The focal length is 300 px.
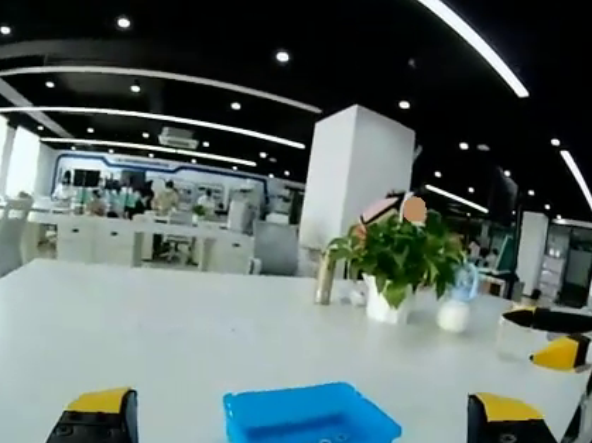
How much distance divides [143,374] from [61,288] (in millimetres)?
483

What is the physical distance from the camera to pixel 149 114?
418.3cm

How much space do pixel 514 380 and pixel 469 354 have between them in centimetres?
15.2

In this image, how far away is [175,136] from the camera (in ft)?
15.669

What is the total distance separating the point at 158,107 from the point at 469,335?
4.797 m

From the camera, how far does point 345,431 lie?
30.7cm

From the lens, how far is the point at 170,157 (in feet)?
16.042

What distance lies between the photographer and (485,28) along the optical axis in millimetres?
1446

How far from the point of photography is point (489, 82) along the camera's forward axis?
213.6 centimetres

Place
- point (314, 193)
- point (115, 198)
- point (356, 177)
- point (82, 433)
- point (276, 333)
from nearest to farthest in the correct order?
point (82, 433), point (276, 333), point (356, 177), point (314, 193), point (115, 198)

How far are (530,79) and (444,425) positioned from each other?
273.1cm

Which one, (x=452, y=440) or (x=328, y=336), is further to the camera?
(x=328, y=336)

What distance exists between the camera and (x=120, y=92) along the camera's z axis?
3496 millimetres

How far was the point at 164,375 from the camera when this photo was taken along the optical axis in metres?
0.375

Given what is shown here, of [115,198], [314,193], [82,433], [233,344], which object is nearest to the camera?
[82,433]

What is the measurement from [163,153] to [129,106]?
3.706 feet

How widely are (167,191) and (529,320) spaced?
5.088 metres

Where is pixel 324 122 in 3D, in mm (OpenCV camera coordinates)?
(358, -1300, 3711)

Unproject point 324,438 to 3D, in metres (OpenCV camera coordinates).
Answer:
(0.033, 0.261, 0.290)

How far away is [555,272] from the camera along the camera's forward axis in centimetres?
393.0

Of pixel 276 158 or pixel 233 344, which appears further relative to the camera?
pixel 276 158

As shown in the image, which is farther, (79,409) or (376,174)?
(376,174)

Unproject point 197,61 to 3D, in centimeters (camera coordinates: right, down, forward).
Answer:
(-107.5, -177.0, 278.7)
